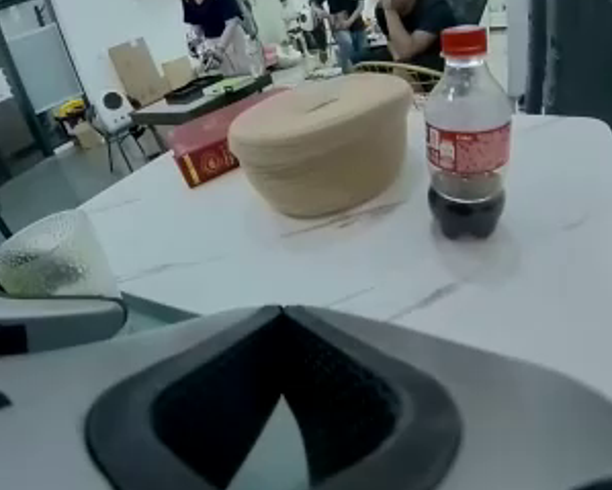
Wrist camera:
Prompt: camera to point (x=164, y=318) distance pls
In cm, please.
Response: 24.1 centimeters

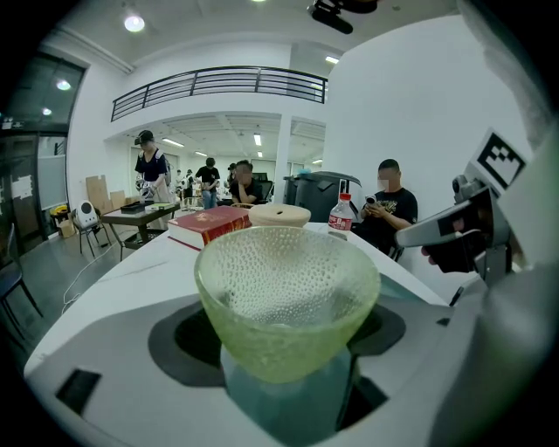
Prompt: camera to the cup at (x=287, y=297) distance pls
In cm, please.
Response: 9.7 centimeters

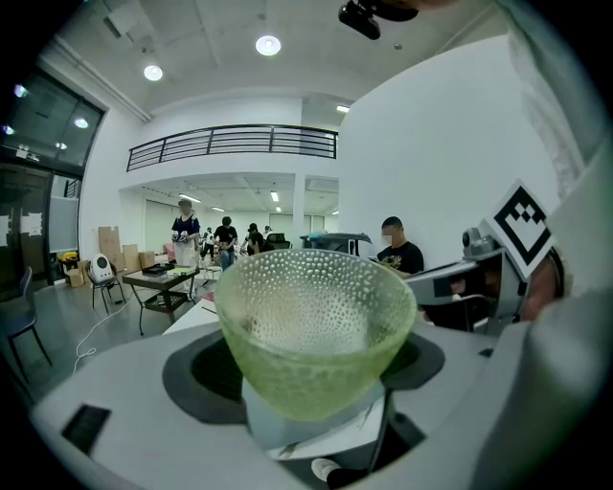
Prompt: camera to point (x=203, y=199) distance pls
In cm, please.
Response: 481.3 centimeters

